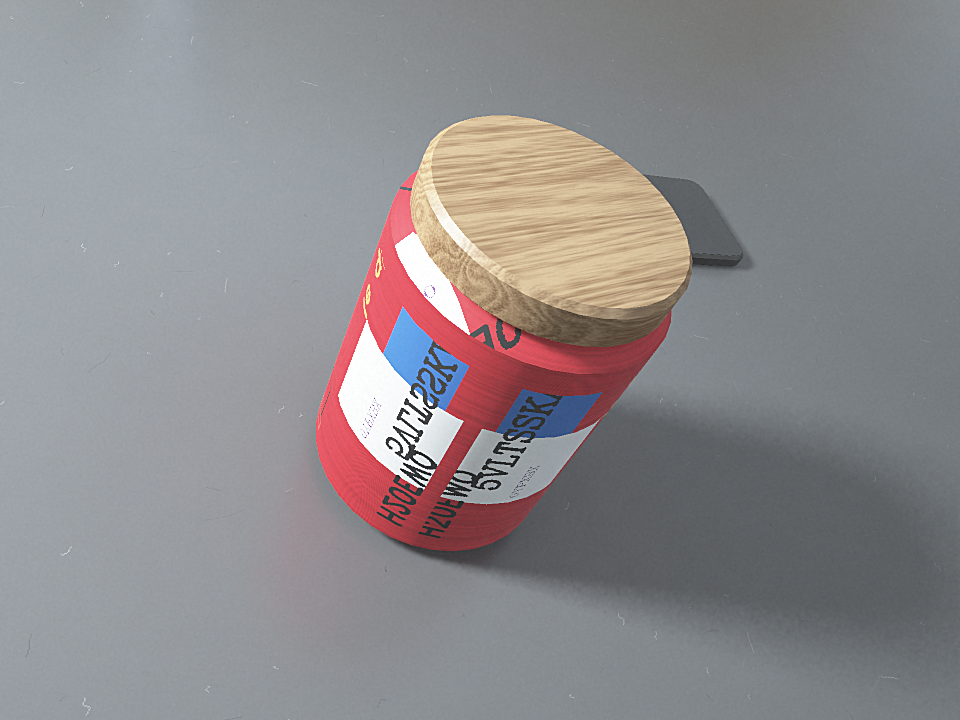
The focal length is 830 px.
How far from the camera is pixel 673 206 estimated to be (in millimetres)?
488

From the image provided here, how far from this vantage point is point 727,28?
0.73 metres

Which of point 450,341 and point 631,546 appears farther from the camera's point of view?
point 631,546

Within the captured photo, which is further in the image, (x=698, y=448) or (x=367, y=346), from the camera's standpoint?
(x=698, y=448)

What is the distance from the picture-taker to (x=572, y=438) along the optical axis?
0.825ft

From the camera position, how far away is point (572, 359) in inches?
8.60

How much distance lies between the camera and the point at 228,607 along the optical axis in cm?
25.7

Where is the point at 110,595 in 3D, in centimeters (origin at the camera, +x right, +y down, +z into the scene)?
(-11.0, 7.0, 24.7)

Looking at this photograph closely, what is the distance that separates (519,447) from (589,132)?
335mm

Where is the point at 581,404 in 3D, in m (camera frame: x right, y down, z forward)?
(0.029, 0.013, 0.233)

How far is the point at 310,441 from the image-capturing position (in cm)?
30.6

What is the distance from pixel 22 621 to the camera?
0.23 m

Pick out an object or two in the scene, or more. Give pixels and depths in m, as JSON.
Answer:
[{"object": "jar", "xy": [495, 328], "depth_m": 0.214}]

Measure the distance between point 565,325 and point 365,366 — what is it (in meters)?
0.07

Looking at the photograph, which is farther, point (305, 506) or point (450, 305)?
point (305, 506)

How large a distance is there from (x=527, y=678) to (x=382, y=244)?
0.15 metres

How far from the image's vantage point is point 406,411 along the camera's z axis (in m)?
0.24

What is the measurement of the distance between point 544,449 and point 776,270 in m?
0.31
